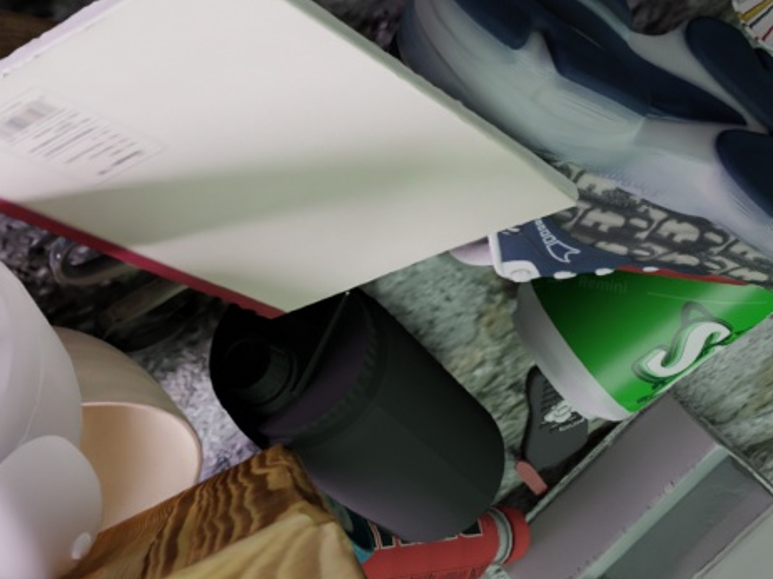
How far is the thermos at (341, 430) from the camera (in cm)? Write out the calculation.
Opposite edges: (234, 307), (460, 533)
True size parallel to the image plane ≈ 15.3 cm
Size in the image = √((460 - 234)² + (533 - 307)²) = 320 px
Focal length ≈ 1530 px
Depth = focal length × true size / size in the image = 1530 × 15.3 / 320 = 73.2 cm
